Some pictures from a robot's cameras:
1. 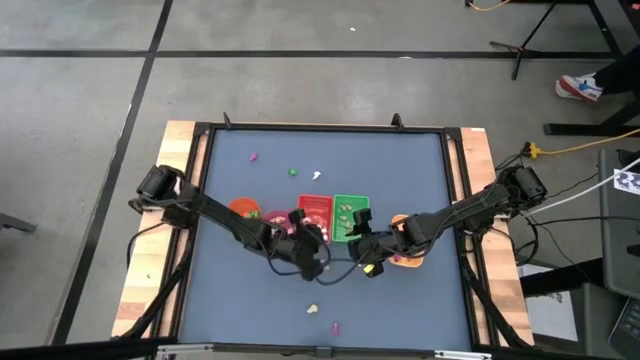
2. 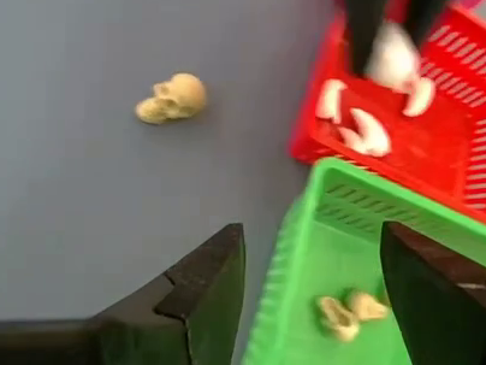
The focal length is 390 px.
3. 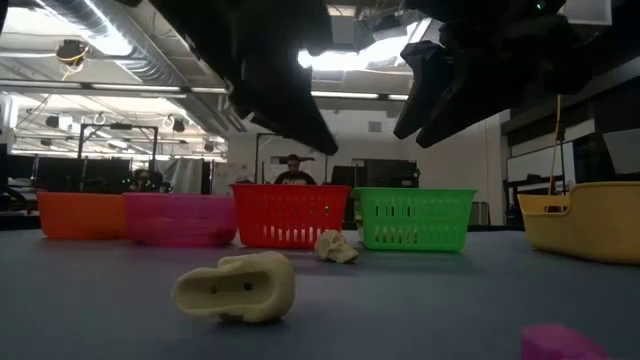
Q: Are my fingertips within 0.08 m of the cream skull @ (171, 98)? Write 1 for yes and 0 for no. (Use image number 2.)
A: 0
